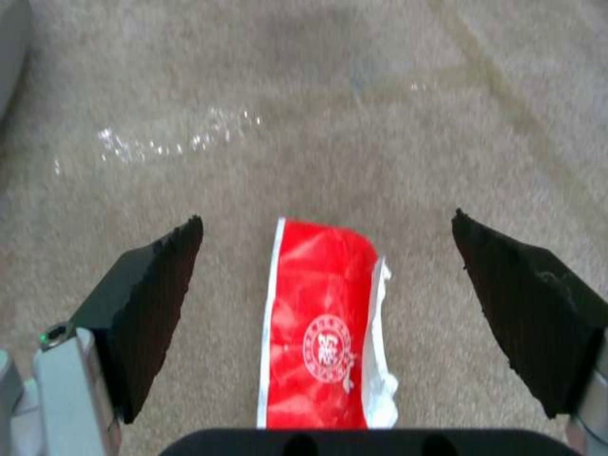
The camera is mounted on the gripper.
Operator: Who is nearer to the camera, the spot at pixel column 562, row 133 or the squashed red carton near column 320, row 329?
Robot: Closer: the squashed red carton near column 320, row 329
